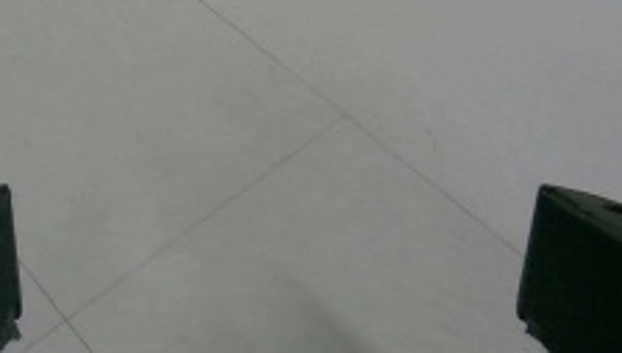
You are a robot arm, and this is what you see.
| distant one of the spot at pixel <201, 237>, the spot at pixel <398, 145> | The spot at pixel <398, 145>. |
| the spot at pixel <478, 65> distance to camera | 19.8 cm. |
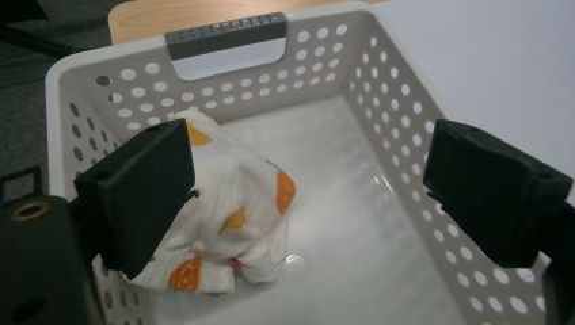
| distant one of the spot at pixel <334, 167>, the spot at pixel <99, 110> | The spot at pixel <334, 167>. |
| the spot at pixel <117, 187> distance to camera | 6.6 cm. |
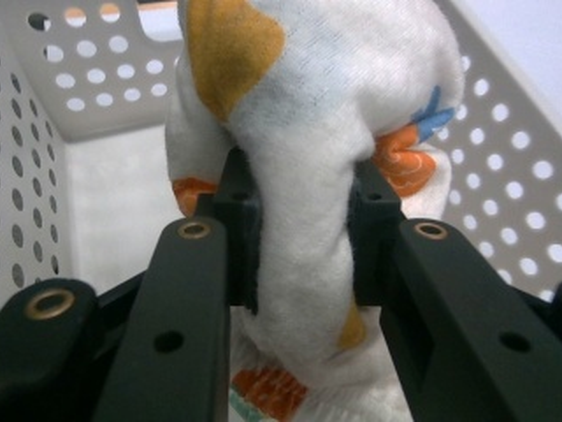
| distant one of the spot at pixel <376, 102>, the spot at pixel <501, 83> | The spot at pixel <501, 83>. |
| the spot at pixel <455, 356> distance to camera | 5.8 cm. |
